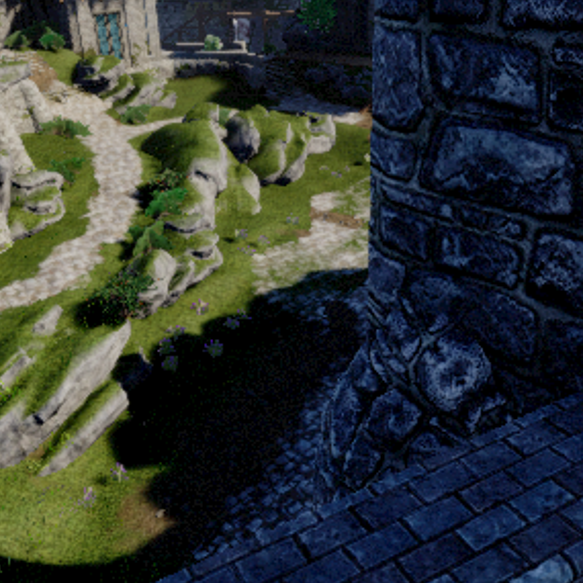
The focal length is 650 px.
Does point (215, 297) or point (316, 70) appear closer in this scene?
point (215, 297)

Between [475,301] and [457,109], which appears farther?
[475,301]

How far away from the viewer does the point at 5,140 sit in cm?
2738

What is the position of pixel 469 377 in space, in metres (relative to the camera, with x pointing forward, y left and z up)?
(5.31, -1.39, -0.65)

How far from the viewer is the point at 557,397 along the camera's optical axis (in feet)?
16.4

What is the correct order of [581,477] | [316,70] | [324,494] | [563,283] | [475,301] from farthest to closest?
[316,70] > [324,494] > [475,301] > [563,283] > [581,477]

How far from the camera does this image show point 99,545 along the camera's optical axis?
16.4m

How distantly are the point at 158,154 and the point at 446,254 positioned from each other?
99.5 feet

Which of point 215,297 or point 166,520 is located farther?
point 215,297

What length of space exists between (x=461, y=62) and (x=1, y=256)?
24.0 m

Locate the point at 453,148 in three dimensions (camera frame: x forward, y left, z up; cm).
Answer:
(479, -118, 106)

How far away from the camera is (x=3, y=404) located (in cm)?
1703

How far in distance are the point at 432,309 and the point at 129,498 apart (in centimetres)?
1436

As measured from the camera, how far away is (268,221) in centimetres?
3165

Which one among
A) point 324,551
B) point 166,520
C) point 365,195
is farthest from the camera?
point 365,195

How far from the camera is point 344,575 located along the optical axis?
3.48 m

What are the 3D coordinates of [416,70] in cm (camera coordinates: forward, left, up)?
(475, -91, 164)

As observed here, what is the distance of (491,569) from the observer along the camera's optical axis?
3.51 meters

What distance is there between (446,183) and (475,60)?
93 centimetres

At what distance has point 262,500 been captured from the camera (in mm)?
17582

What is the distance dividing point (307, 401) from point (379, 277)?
15458mm

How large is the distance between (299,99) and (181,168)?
18.2 meters

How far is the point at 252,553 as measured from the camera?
3.60 metres
